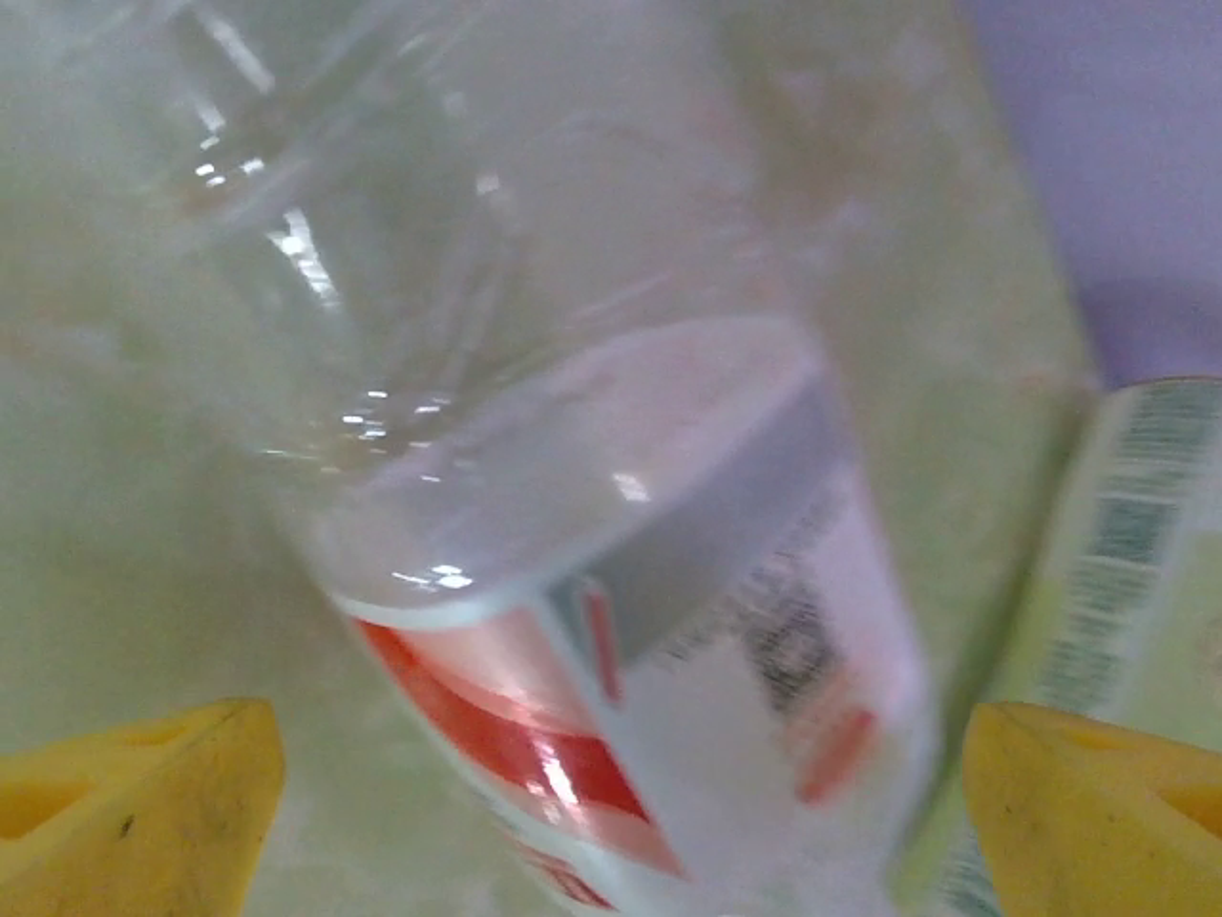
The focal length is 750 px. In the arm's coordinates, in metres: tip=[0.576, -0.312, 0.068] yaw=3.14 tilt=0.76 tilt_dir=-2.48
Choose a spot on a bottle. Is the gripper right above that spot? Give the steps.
Bottle: at (451, 256)
Where the gripper would land: (479, 617)
Gap right in the image ~ -0.005 m
Gap up in the image ~ 0.060 m
Image right, in the arm's axes = (cos(yaw), sin(yaw)) = (cos(3.14), sin(3.14)) = (-1.000, 0.002)
Image up, in the arm's axes = (-sin(yaw), cos(yaw)) = (-0.002, -1.000)
Move = gap right * image right + gap up * image up = -0.005 * (-1.000, 0.002) + 0.060 * (-0.002, -1.000) = (0.005, -0.060) m
Target = tip + move = (0.576, -0.312) + (0.005, -0.060) = (0.581, -0.372) m
Length of the move = sqrt(0.005**2 + (-0.060)**2) = 0.060 m
Lined up (within 0.02 m)? 0.060 >= 0.02, so no
